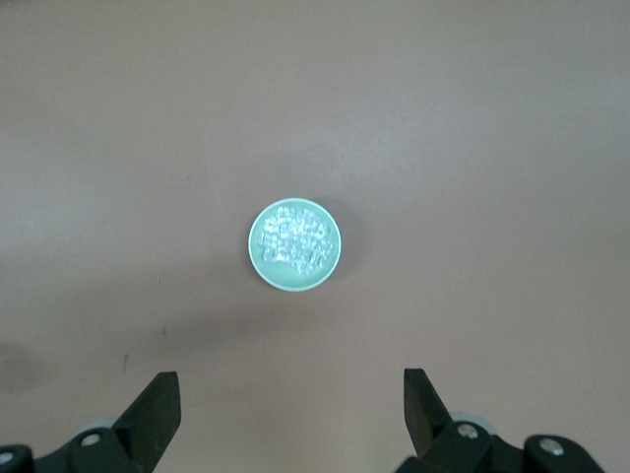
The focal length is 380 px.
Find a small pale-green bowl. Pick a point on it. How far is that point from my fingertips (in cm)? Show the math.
Where the fingertips would meet: at (292, 376), depth ~ 16.4 cm
Small pale-green bowl: at (281, 276), depth ~ 58.1 cm
Ahead = object depth - fingertip depth = 58.1 - 16.4 = 41.7 cm
Right of the fingertips ~ -4.4 cm
Down from the fingertips ~ -0.1 cm
Total distance = sqrt(ahead**2 + right**2 + down**2) = sqrt(41.7**2 + (-4.4)**2 + (-0.1)**2) = 41.9 cm
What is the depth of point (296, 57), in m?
0.574
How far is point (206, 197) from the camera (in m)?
0.594
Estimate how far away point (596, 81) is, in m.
0.587
